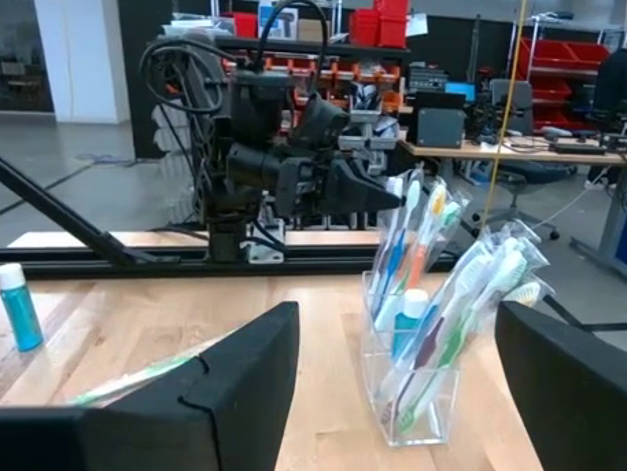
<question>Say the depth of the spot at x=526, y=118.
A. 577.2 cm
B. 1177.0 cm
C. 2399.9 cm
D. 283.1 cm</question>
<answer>D</answer>
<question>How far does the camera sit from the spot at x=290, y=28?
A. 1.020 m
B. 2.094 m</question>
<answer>B</answer>
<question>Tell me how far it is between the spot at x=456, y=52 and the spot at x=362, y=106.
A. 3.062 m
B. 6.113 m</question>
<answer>A</answer>
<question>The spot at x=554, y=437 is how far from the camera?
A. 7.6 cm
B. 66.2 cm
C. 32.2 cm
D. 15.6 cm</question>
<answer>A</answer>
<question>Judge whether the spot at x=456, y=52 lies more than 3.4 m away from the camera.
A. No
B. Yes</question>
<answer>B</answer>
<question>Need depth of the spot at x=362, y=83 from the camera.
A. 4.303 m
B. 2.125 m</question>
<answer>B</answer>
